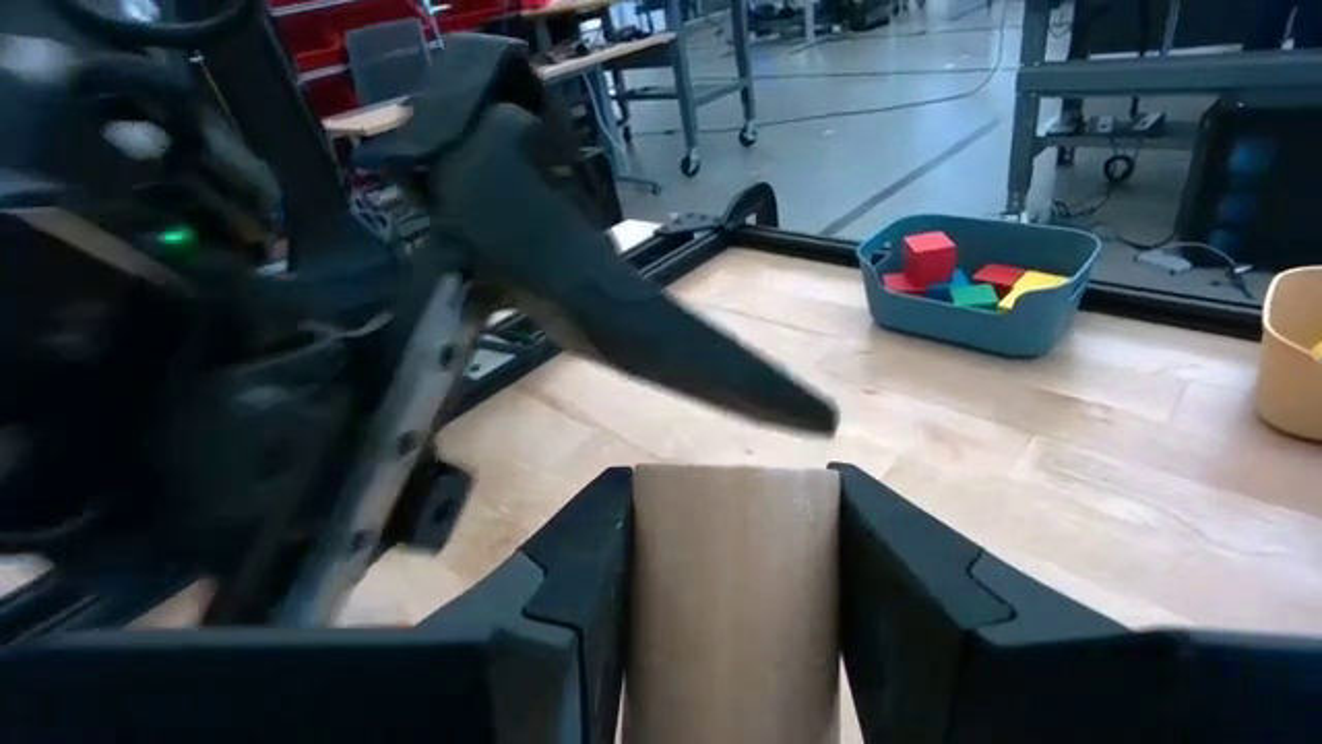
**Question:** In this image, which is closer: the wood block at (930, 246) or the plain wooden block at (732, 672)?
**Answer:** plain wooden block

**Question:** From the camera, how far is the yellow plastic bin at (1287, 395)? Measure in inches. Just the number.
**Answer:** 13.9

**Question:** need width of the wood block at (930, 246)
Measure in inches. Just the number.
**Answer:** 1.4

